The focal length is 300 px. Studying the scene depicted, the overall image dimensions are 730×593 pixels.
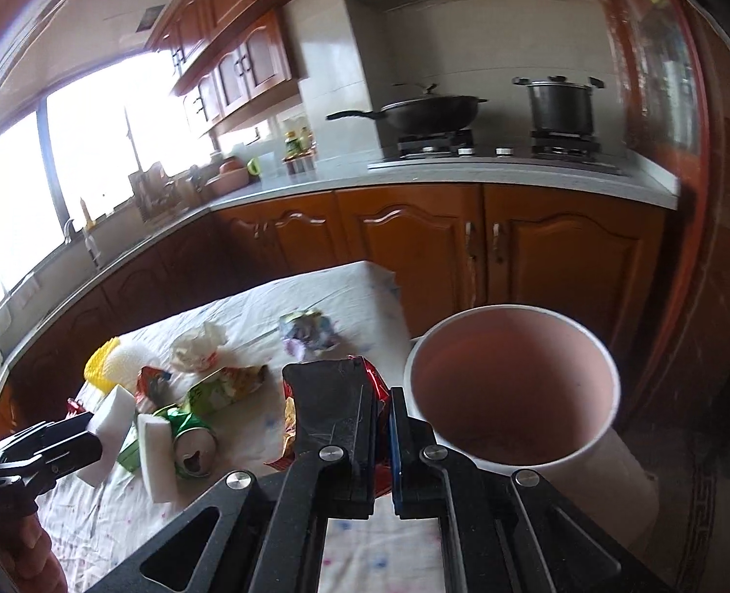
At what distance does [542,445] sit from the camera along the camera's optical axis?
314 mm

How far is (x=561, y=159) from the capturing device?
0.571 m

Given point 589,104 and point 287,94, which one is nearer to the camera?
point 589,104

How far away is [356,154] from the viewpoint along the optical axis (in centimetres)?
110.6

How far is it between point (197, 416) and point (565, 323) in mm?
406

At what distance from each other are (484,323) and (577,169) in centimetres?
48.5

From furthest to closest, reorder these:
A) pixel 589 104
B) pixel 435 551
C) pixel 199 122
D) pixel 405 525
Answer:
1. pixel 199 122
2. pixel 589 104
3. pixel 405 525
4. pixel 435 551

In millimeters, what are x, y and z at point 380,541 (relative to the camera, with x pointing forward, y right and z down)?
(154, 8, 166)

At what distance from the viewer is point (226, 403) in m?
0.302

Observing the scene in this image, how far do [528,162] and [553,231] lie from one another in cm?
17.1

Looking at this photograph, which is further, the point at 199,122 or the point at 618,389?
the point at 199,122

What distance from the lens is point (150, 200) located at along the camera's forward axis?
1370 millimetres

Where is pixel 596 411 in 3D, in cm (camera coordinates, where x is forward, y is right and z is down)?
(20.7, 22.0, 10.6)

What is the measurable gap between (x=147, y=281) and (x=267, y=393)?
1302 mm

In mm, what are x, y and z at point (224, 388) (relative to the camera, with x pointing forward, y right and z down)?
(290, -153, 97)

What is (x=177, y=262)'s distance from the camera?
4.248 feet

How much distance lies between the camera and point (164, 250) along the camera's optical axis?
1237mm

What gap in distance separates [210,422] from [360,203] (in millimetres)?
720

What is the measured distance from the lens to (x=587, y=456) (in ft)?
0.478

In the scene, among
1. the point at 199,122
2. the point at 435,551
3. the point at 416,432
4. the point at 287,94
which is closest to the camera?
the point at 416,432

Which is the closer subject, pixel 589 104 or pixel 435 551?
pixel 435 551

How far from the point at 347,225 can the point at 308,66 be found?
775mm

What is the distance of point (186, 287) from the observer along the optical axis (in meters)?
1.341
